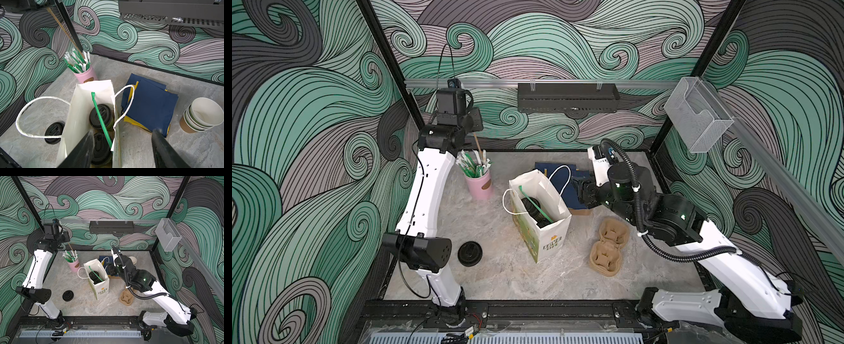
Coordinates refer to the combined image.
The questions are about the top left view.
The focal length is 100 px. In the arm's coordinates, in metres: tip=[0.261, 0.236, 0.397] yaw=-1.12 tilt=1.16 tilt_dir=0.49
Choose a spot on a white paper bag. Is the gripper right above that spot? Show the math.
White paper bag: at (81, 102)
Going straight down, the gripper lands at: (130, 158)
Offset right in the picture: about -0.145 m
Offset up in the picture: about 0.128 m
Picture right, in the arm's axes = (cos(yaw), sin(yaw)) = (cos(-1.12), sin(-1.12)) = (0.436, -0.900)
Picture up, in the arm's axes = (-sin(yaw), cos(yaw)) = (0.900, 0.436)
Move = offset right * picture right + offset up * picture up = -0.145 * (0.436, -0.900) + 0.128 * (0.900, 0.436) = (0.052, 0.186) m
Goal = tip + move = (0.261, 0.236) + (0.052, 0.186) = (0.313, 0.422) m
Length of the move = sqrt(0.052^2 + 0.186^2) = 0.193 m
Lined up (within 0.02 m)? 0.193 >= 0.02, so no
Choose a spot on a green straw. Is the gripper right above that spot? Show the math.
Green straw: at (100, 119)
Going straight down, the gripper lands at: (130, 158)
Offset right in the picture: about -0.084 m
Offset up in the picture: about 0.087 m
Picture right, in the arm's axes = (cos(yaw), sin(yaw)) = (cos(-1.12), sin(-1.12)) = (0.436, -0.900)
Picture up, in the arm's axes = (-sin(yaw), cos(yaw)) = (0.900, 0.436)
Move = offset right * picture right + offset up * picture up = -0.084 * (0.436, -0.900) + 0.087 * (0.900, 0.436) = (0.042, 0.114) m
Goal = tip + move = (0.261, 0.236) + (0.042, 0.114) = (0.303, 0.350) m
Length of the move = sqrt(0.042^2 + 0.114^2) = 0.121 m
Lined up (within 0.02 m)? 0.121 >= 0.02, so no
